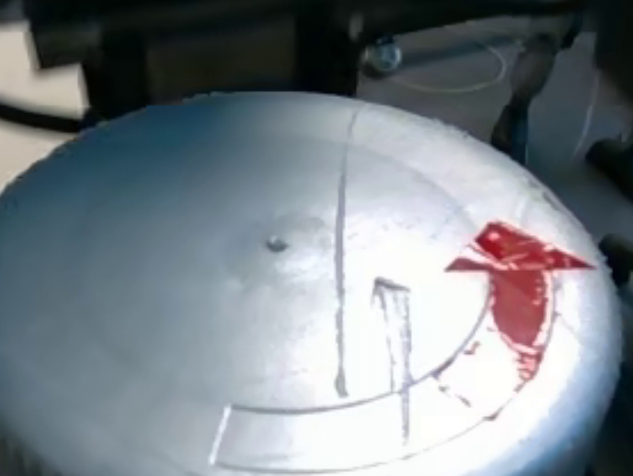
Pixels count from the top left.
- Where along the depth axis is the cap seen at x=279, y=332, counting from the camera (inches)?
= 3.2
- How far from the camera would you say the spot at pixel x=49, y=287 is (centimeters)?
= 8.3
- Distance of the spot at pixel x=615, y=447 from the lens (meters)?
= 0.093
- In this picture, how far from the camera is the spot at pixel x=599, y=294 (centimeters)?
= 8.9
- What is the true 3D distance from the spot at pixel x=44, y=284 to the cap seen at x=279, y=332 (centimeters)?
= 2.3
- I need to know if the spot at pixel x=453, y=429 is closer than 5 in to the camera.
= yes
